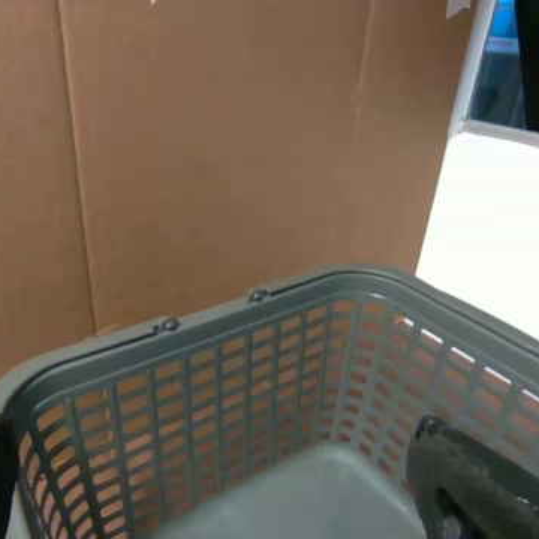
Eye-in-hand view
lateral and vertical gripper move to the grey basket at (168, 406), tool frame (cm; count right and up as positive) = [-3.8, -23.8]
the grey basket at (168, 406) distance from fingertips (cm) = 36.7
